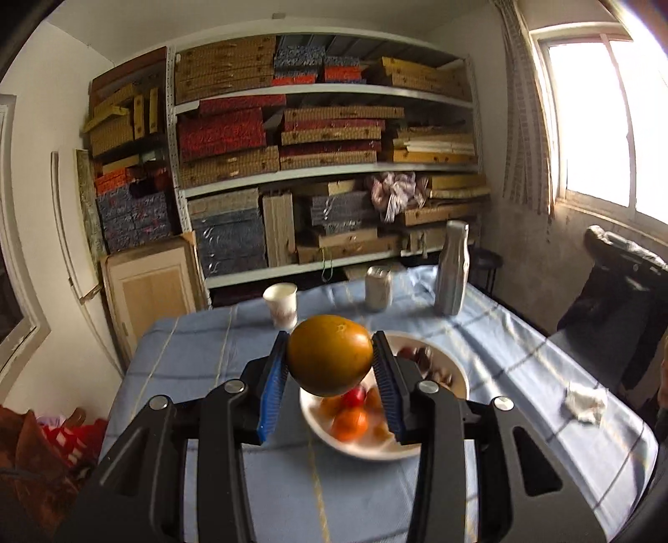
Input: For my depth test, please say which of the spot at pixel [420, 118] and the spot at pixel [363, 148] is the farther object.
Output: The spot at pixel [420, 118].
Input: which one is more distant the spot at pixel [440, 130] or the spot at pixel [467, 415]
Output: The spot at pixel [440, 130].
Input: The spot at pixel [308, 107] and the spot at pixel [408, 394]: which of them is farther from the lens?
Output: The spot at pixel [308, 107].
